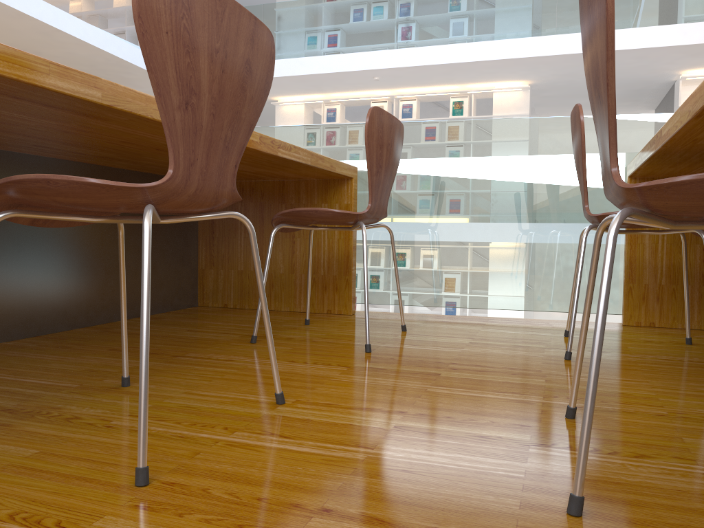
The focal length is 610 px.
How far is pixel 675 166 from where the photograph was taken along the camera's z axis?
191cm

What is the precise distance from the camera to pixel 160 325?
7.03 ft

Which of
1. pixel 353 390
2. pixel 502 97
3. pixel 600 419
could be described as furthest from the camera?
pixel 502 97

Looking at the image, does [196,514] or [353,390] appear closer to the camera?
[196,514]

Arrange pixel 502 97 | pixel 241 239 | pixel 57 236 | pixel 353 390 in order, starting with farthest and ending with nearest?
pixel 502 97
pixel 241 239
pixel 57 236
pixel 353 390

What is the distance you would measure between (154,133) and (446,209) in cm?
137

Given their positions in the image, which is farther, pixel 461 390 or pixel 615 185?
pixel 461 390

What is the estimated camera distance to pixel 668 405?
47.1 inches

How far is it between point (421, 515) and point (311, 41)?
7.71 m

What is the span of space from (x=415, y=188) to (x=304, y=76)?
5.68 meters

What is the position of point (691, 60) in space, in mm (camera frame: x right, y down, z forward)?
(3804, -2278, 6836)

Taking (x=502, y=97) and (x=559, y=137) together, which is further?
(x=502, y=97)

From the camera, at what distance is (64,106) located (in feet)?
3.72

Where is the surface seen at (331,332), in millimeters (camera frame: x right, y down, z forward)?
(-68, 229, 2045)

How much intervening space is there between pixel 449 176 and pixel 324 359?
1.19m

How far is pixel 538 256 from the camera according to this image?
2420mm

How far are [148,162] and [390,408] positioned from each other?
1.29 m

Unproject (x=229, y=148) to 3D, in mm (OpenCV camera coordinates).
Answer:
(-205, -193, 1017)

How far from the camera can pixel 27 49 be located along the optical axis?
7.17 m

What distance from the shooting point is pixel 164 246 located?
2479mm

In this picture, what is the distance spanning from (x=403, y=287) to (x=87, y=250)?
1.23 meters

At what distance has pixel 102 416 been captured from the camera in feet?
3.53

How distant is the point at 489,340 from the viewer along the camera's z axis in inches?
75.8
